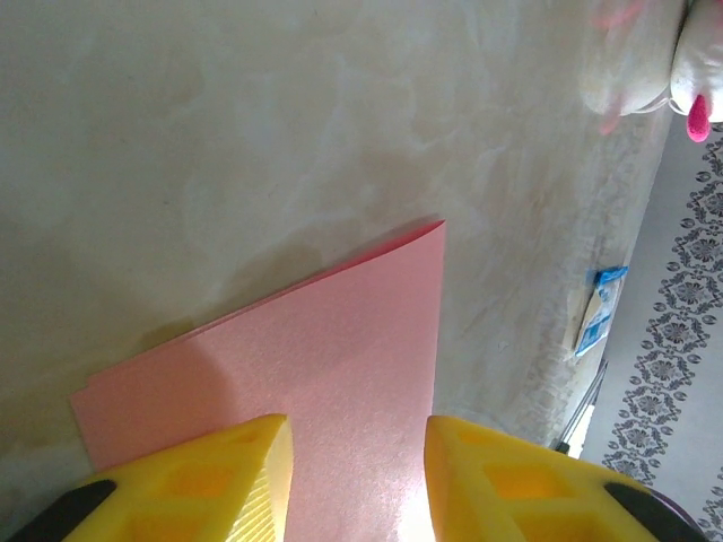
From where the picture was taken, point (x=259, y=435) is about 8 centimetres away.
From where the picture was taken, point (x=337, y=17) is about 8 centimetres away.
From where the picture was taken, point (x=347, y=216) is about 10 centimetres away.
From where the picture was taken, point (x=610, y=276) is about 41 centimetres away.
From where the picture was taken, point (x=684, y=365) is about 61 centimetres away.
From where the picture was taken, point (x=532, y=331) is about 25 centimetres away.
